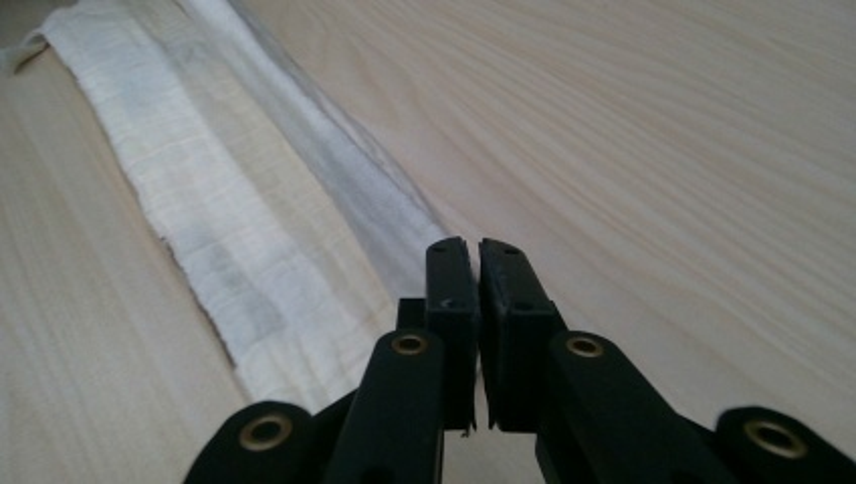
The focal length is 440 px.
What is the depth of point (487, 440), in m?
0.14
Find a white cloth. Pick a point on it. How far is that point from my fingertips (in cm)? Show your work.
Where the fingertips would meet: at (462, 267), depth ≈ 11.2 cm
White cloth: at (241, 210), depth ≈ 17.9 cm
Forward = object depth - fingertip depth = 17.9 - 11.2 = 6.7 cm
Right of the fingertips ≈ -8.5 cm
Down from the fingertips ≈ -1.9 cm
Straight-line distance = sqrt(forward^2 + right^2 + down^2) = sqrt(6.7^2 + (-8.5)^2 + (-1.9)^2) = 11.0 cm
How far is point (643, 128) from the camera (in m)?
0.20
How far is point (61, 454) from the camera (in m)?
0.13
